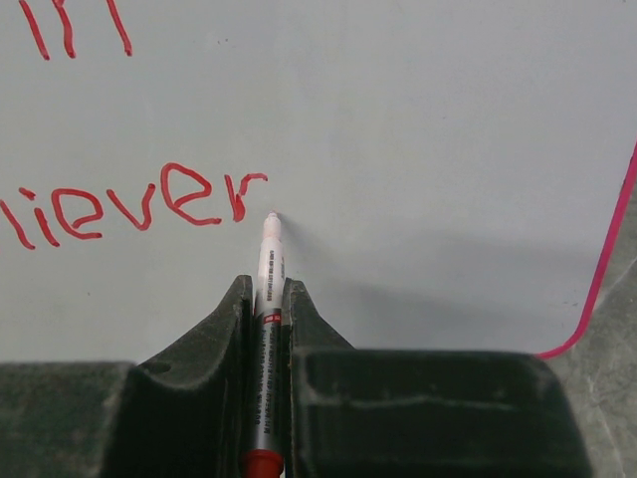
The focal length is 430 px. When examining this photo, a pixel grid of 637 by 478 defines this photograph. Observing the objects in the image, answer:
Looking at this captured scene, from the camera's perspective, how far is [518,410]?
0.107ft

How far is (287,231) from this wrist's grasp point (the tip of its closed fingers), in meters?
0.058

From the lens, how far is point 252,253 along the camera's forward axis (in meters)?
0.205

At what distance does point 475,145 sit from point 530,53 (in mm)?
41

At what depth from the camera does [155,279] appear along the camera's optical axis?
0.679 ft

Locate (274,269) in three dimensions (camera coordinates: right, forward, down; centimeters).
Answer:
(-1.6, 15.6, 1.1)

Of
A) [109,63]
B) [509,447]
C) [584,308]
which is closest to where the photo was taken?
[509,447]

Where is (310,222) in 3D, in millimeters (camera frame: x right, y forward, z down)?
(-4, 200, -8)

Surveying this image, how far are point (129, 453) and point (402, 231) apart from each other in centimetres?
17.6

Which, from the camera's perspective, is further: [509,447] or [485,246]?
[485,246]

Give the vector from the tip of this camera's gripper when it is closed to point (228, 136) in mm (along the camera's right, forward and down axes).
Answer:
(-24, 34, -62)

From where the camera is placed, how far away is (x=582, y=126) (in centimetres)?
19.1

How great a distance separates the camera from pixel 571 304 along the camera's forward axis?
0.228 meters

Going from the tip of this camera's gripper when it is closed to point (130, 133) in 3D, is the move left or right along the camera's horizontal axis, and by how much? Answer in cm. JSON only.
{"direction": "left", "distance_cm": 6.5}

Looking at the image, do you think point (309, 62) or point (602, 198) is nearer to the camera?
point (309, 62)

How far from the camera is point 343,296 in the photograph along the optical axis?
0.214 m

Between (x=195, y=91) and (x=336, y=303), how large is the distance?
117mm

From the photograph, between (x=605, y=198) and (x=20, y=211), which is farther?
(x=605, y=198)

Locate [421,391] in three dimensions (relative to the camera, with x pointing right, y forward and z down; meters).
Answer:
(0.008, 0.033, 0.012)

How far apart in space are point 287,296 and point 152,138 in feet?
0.323

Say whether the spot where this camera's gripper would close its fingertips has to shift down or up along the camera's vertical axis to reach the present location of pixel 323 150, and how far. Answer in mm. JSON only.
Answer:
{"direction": "up", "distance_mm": 56}

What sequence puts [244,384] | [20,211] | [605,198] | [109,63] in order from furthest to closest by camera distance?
1. [605,198]
2. [20,211]
3. [109,63]
4. [244,384]

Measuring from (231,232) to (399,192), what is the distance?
0.079 metres

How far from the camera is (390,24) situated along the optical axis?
0.557ft

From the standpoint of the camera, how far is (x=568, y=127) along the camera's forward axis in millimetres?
191

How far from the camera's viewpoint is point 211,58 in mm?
168
